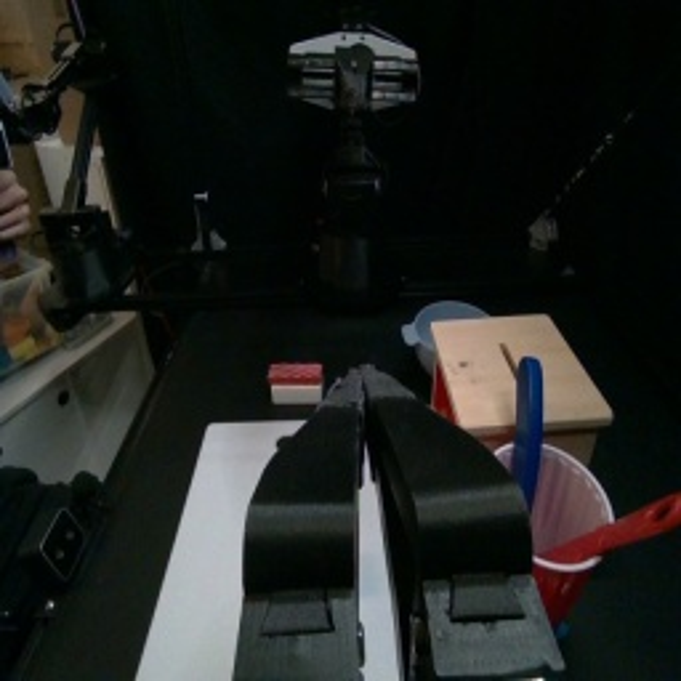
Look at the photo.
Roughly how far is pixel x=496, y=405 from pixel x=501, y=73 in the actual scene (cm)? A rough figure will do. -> about 64 cm
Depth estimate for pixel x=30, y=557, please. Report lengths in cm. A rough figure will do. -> about 36 cm
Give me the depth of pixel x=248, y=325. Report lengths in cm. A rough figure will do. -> about 72 cm
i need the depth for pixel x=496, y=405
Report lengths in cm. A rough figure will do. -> about 41 cm
